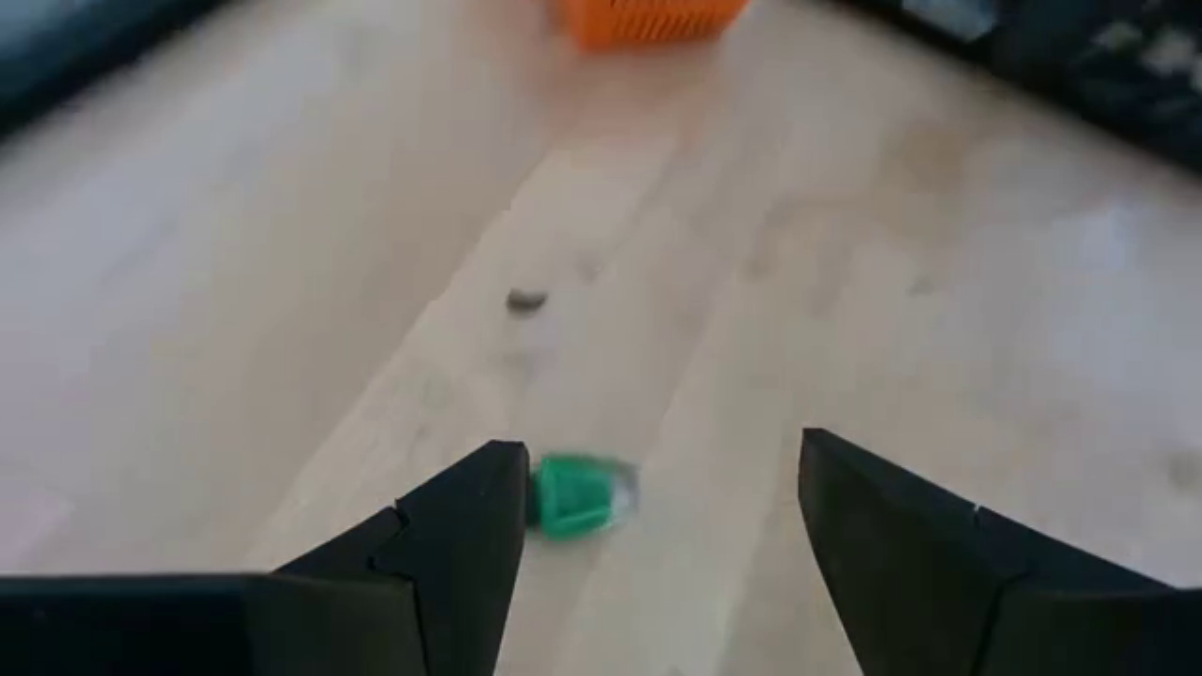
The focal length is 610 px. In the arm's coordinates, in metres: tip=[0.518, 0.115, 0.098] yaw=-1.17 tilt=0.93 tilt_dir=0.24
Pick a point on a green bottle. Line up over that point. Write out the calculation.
Green bottle: pixel (575, 492)
Going straight down, the gripper lands at: (574, 565)
Error right in the image ≈ -0.002 m
Error up in the image ≈ 0.018 m
Image right, in the arm's axes = (cos(yaw), sin(yaw)) = (cos(-1.17), sin(-1.17)) = (0.390, -0.921)
Image up, in the arm's axes = (-sin(yaw), cos(yaw)) = (0.921, 0.390)
Move = error right × image right + error up × image up = -0.002 × (0.390, -0.921) + 0.018 × (0.921, 0.390) = (0.016, 0.009) m
Goal = tip + move = (0.518, 0.115) + (0.016, 0.009) = (0.534, 0.124) m
Distance to move = √(0.016² + 0.009²) = 0.018 m
Lined up before the move (within 0.02 m)? 0.018 < 0.02, so yes
